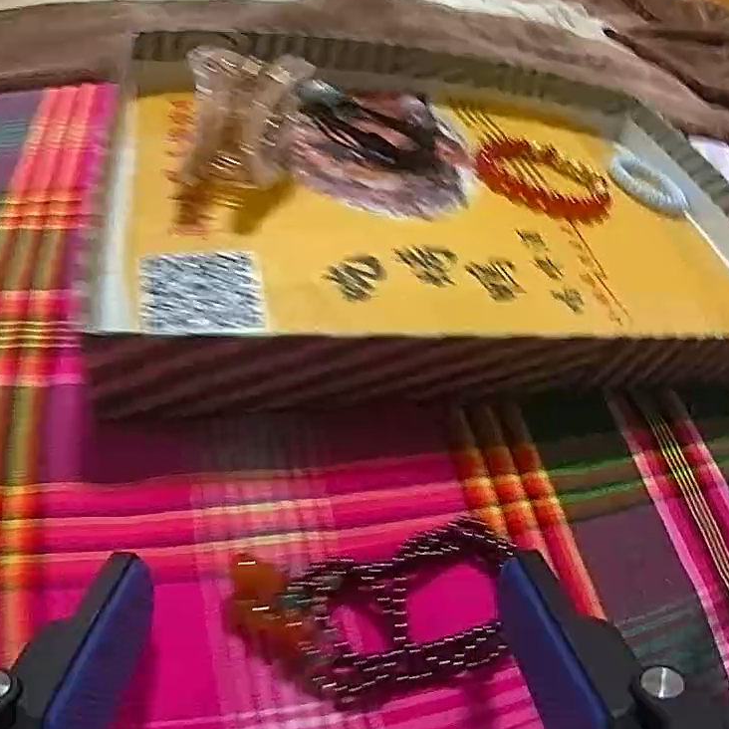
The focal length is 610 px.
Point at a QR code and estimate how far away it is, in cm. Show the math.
Location: (206, 293)
Edge pixels: (140, 294), (262, 291)
Apparent span = sqrt((262 - 140)^2 + (294 - 291)^2) = 122 px
True span ≈ 4.1 cm
Depth = focal length * true span / apparent span = 610 * 4.1 / 122 = 20.5 cm
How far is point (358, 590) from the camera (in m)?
0.142
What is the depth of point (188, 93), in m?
0.289
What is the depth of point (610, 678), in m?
0.076
